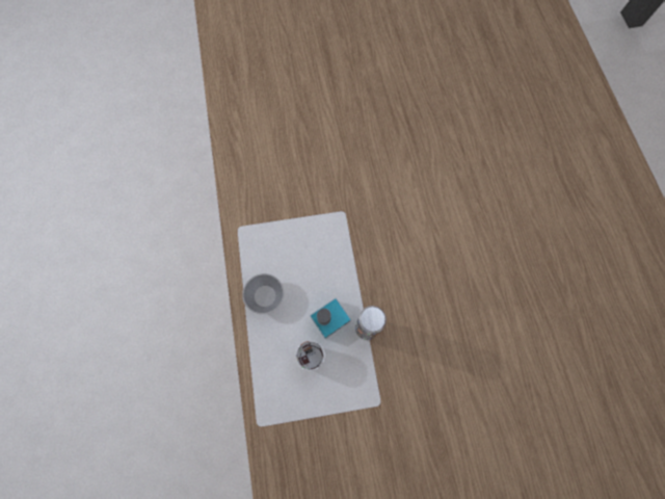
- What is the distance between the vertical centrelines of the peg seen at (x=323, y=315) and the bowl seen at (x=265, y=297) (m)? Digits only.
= 0.14
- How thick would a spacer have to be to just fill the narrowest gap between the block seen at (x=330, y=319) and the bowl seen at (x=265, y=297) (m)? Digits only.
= 0.07
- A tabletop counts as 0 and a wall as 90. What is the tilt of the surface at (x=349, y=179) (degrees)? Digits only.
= 0
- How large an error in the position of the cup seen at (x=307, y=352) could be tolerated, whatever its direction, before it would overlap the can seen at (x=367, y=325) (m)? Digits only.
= 0.08
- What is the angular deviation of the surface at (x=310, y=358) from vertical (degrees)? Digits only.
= 90
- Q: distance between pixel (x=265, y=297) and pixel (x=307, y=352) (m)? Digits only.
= 0.15
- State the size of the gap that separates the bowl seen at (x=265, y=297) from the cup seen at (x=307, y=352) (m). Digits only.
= 0.10
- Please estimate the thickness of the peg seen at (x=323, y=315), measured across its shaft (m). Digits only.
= 0.03
